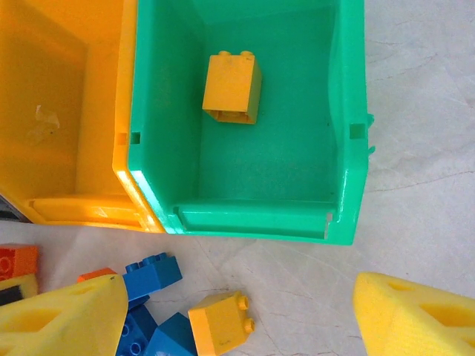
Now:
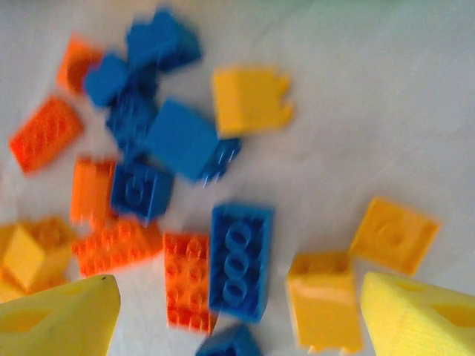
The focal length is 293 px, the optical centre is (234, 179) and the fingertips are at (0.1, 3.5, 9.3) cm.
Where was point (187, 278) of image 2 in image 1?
out of view
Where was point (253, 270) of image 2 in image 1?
out of view
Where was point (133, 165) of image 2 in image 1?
out of view
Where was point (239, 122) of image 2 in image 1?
[212, 350]
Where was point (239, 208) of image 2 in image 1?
out of view
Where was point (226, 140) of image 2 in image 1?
out of view
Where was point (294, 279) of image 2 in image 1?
out of view
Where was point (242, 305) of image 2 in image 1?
out of view
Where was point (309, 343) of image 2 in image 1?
out of view
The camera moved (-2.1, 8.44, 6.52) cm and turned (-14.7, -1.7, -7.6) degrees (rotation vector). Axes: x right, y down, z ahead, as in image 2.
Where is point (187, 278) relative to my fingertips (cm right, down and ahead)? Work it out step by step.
Match in image 1: out of view, so can't triangulate
Depth by eye ≈ 17.7 cm
Right of the camera = (x - centre x) * depth / focal length = (187 - 234) * 17.7 / 293 = -2.8 cm
Down from the camera = (y - centre y) * depth / focal length = (278 - 179) * 17.7 / 293 = 6.0 cm
Offset = (right, down, depth) - fingertips = (-2.8, 6.0, 17.7) - (0.1, 3.5, 9.3) = (-2.9, 2.5, 8.4) cm
If I closed now, would that point be between the fingertips? no
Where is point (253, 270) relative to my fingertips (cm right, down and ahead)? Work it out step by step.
Match in image 1: out of view, so can't triangulate
Depth by eye ≈ 16.5 cm
Right of the camera = (x - centre x) * depth / focal length = (253 - 234) * 16.5 / 293 = 1.1 cm
Down from the camera = (y - centre y) * depth / focal length = (270 - 179) * 16.5 / 293 = 5.1 cm
Offset = (right, down, depth) - fingertips = (1.1, 5.1, 16.5) - (0.1, 3.5, 9.3) = (1.0, 1.6, 7.2) cm
If I closed now, would that point be between the fingertips? no
